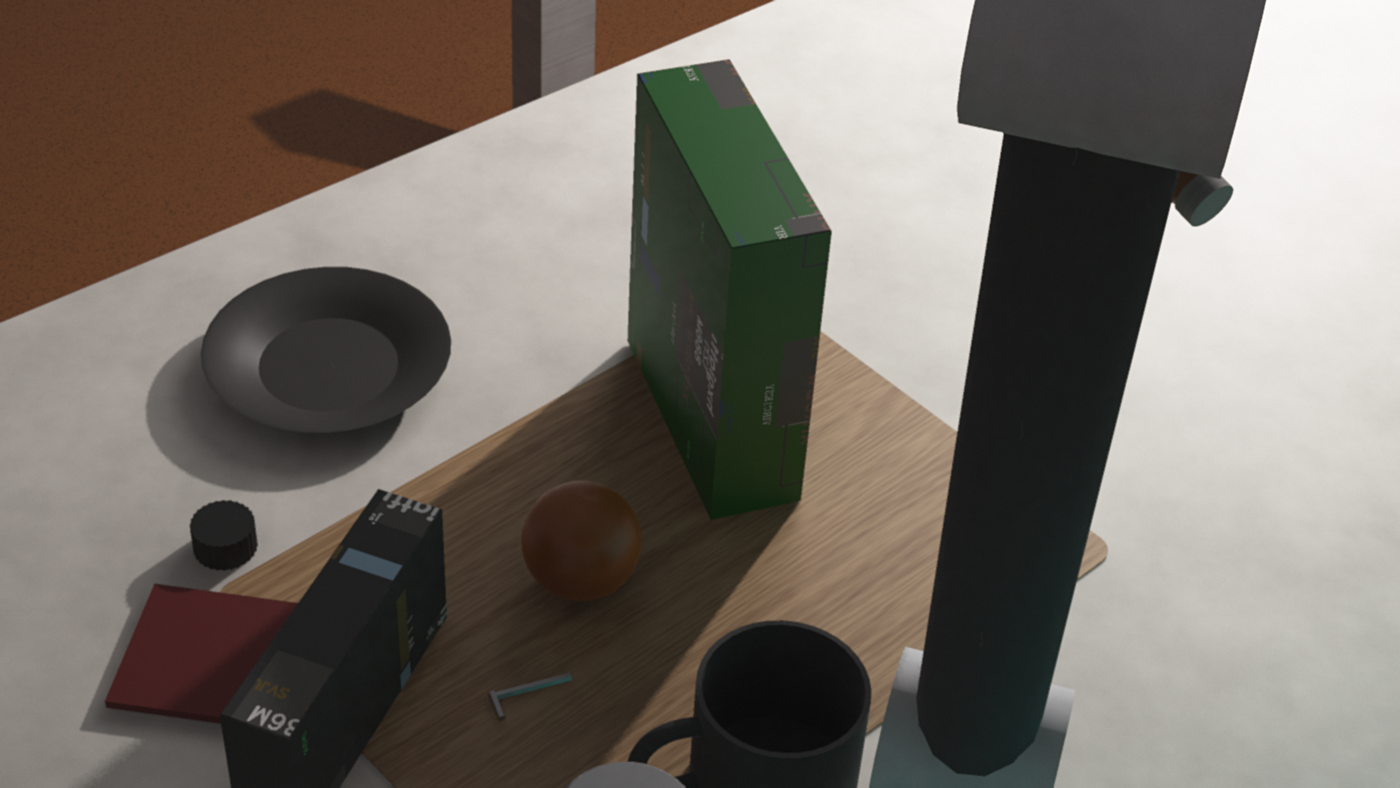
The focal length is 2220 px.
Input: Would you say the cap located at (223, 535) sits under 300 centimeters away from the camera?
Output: Yes
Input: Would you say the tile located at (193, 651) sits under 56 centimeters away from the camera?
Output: No
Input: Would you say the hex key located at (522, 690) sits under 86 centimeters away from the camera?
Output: No
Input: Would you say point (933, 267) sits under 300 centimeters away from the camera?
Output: Yes
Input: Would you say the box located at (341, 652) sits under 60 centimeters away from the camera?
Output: No
